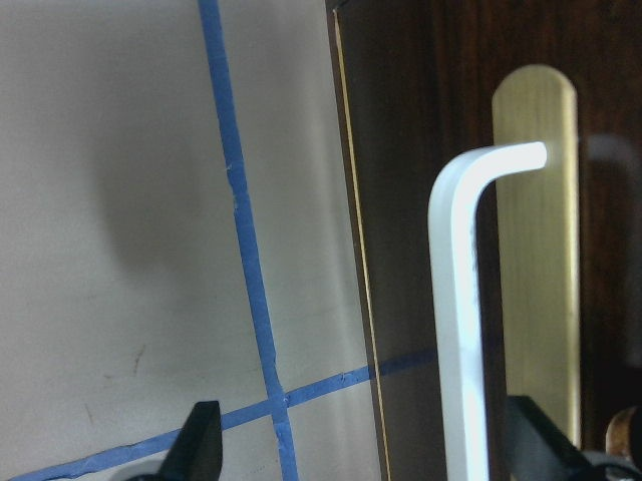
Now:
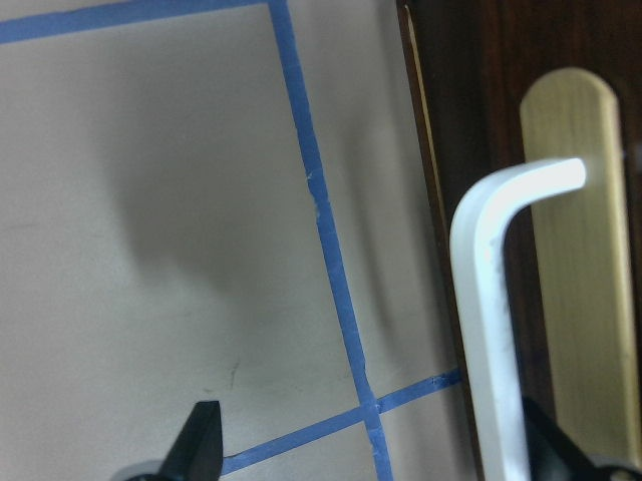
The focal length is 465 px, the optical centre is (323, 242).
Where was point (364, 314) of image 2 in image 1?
[277, 308]
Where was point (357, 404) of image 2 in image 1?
[265, 397]
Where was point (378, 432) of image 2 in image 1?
[285, 426]
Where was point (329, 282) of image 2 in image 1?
[243, 274]
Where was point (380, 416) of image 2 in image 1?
[288, 410]
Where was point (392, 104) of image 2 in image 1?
[317, 104]
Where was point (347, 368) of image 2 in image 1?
[257, 361]
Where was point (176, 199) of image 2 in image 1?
[86, 179]
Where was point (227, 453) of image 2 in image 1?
[126, 442]
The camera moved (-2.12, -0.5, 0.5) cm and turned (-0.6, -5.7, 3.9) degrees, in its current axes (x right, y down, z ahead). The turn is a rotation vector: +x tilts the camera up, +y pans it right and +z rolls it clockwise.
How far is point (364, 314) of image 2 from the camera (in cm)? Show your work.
Match in image 1: (277, 308)
Lens distortion: small
With the camera's turn undone = (277, 308) rotated by (0.6, 5.7, -3.9) degrees = (328, 304)
Shift in x = 328 − 364 = -36 px
Pixels from centre = 328 − 323 = 5 px
Depth = (focal length × move right − pixels from centre × move ahead) / shift = (465 × (-2.12) − 5 × 0.5) / (-36) = (-985.8 − 2.5) / (-36) = -988.3 / (-36) = 27.5 cm
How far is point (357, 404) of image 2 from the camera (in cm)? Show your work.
Match in image 1: (265, 397)
Lens distortion: small
With the camera's turn undone = (265, 397) rotated by (0.6, 5.7, -3.9) degrees = (322, 393)
Shift in x = 322 − 357 = -35 px
Pixels from centre = 322 − 323 = -1 px
Depth = (focal length × move right − pixels from centre × move ahead) / shift = (465 × (-2.12) − (-1) × 0.5) / (-35) = (-985.8 − (-0.5)) / (-35) = -985.3 / (-35) = 28.2 cm
